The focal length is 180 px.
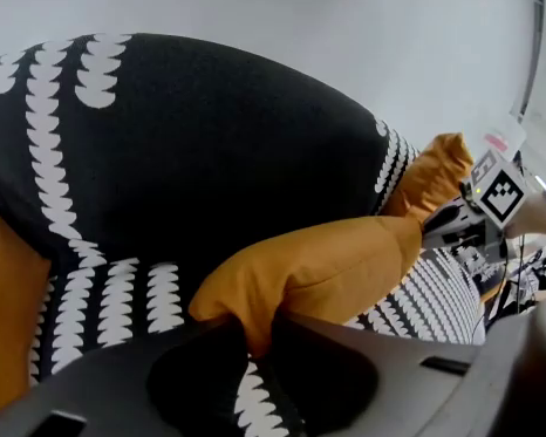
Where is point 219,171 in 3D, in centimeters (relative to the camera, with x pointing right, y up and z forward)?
(-6.7, 6.2, 21.7)

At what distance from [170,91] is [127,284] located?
26.6 centimetres

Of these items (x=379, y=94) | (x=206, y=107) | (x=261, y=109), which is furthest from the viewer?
(x=379, y=94)

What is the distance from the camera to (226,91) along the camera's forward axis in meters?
0.185

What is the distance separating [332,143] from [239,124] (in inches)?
6.62

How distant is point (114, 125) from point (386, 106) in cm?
55.6

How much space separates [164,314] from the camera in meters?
0.189

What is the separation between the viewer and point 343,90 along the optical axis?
31.1 cm

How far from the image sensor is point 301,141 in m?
0.263

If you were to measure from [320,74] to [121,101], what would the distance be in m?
0.313

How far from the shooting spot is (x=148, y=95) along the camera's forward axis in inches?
5.46

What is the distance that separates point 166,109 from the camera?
155mm

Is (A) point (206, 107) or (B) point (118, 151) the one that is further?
(A) point (206, 107)

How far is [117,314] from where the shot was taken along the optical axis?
0.159 m

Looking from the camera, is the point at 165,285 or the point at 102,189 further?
the point at 165,285

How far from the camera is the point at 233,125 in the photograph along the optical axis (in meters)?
0.204

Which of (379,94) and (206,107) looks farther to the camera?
(379,94)

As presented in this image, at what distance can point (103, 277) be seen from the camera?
0.605 feet

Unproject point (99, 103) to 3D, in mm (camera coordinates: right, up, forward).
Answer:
(-172, 124, 111)

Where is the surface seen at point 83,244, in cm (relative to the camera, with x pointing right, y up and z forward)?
(-25.9, -3.3, 16.0)

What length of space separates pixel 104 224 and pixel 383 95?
607 mm

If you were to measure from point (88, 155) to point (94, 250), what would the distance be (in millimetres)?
145

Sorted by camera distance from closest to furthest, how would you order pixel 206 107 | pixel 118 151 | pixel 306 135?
1. pixel 118 151
2. pixel 206 107
3. pixel 306 135
